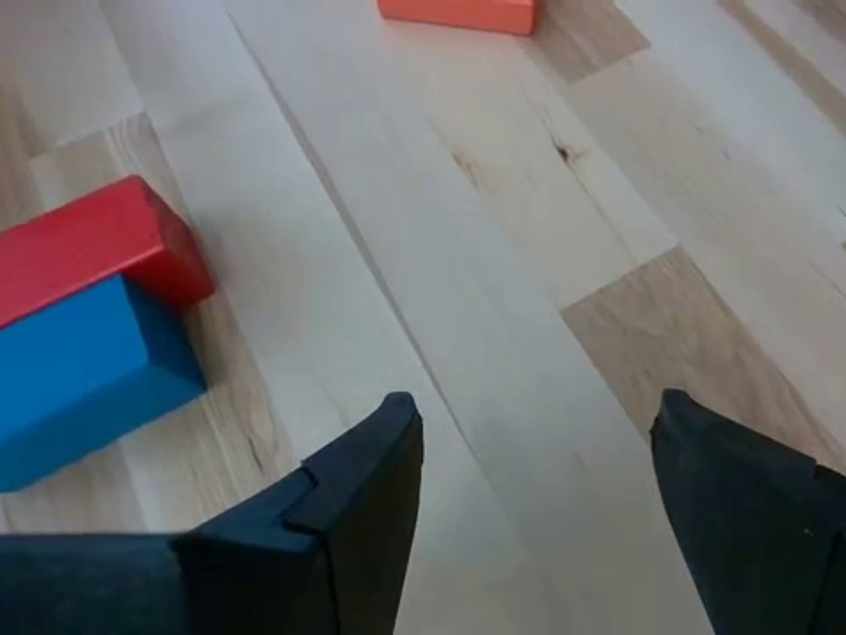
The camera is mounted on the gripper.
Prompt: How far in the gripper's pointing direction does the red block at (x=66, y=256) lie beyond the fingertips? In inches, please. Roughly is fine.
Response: 2in.

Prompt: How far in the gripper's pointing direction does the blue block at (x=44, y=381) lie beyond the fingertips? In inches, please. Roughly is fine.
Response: 1in.

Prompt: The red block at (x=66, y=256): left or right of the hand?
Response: Left.

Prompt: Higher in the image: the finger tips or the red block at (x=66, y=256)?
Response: The red block at (x=66, y=256).

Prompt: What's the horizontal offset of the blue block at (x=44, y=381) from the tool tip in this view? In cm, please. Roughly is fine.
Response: 12cm to the left.

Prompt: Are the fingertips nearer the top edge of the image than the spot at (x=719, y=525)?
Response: Yes.

